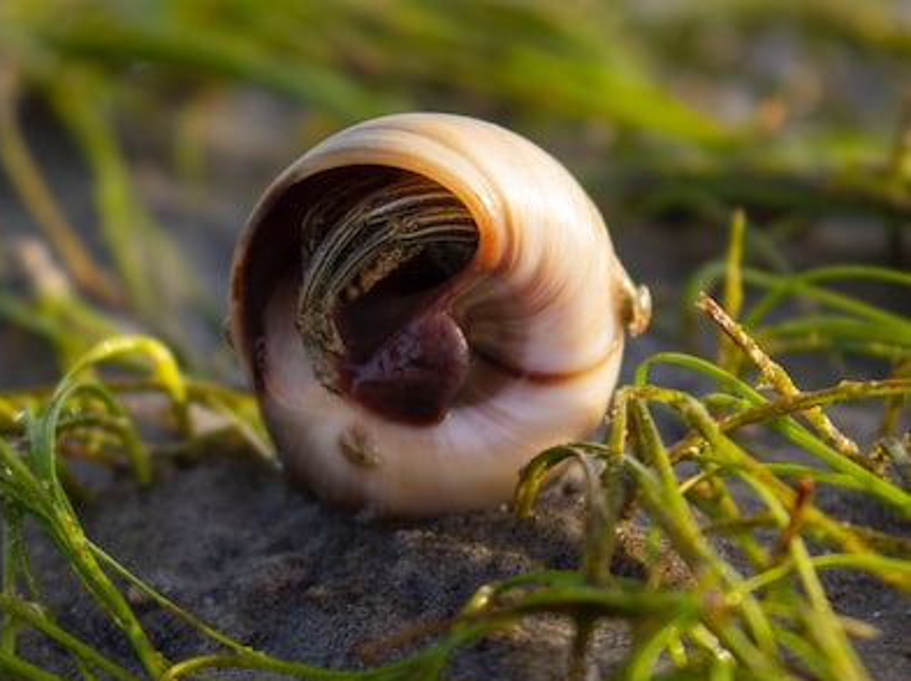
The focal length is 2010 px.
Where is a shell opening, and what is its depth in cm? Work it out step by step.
Location: (385, 290)
Opposite edges: (374, 167), (399, 420)
Size in pixels = √((399 − 374)² + (420 − 167)²) = 254 px
Physical size ≈ 2.8 cm
Depth = focal length × physical size / size in pixels = 2010 × 2.8 / 254 = 22.2 cm
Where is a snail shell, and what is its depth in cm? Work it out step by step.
Location: (425, 313)
Opposite edges: (295, 476), (555, 160)
Size in pixels = √((555 − 295)² + (476 − 160)²) = 409 px
Physical size ≈ 4.5 cm
Depth = focal length × physical size / size in pixels = 2010 × 4.5 / 409 = 22.1 cm
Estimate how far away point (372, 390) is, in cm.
22.6
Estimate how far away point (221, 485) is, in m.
0.251
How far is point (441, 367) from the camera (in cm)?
22.3
